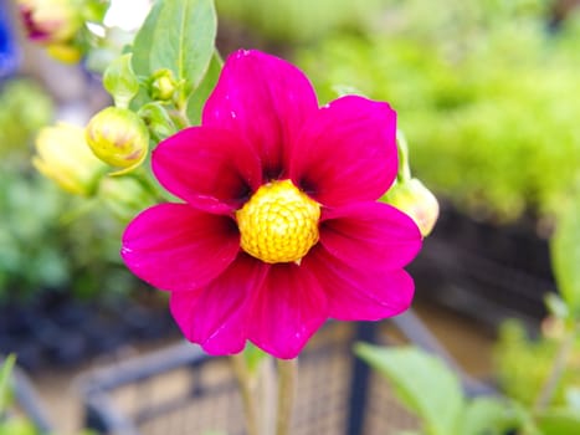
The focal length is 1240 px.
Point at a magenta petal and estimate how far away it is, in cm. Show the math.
Position in the image: (262, 105)
Endpoints: (235, 52), (288, 155)
Apparent span = sqrt((288 - 235)^2 + (155 - 52)^2) = 116 px
Actual span ≈ 3.0 cm
Depth = focal length * actual span / apparent span = 1240 * 3.0 / 116 = 32.1 cm
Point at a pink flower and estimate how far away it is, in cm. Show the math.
Position in the image: (276, 213)
Endpoints: (226, 352), (313, 91)
Apparent span = sqrt((313 - 226)^2 + (352 - 91)^2) = 275 px
Actual span ≈ 7.2 cm
Depth = focal length * actual span / apparent span = 1240 * 7.2 / 275 = 32.5 cm
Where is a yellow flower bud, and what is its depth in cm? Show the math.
Position in the image: (67, 159)
Endpoints: (41, 129), (95, 190)
Apparent span = sqrt((95 - 41)^2 + (190 - 129)^2) = 81 px
Actual span ≈ 2.7 cm
Depth = focal length * actual span / apparent span = 1240 * 2.7 / 81 = 41.3 cm
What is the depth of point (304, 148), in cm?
32.4
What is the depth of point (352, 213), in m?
0.32
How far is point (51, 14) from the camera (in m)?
0.40
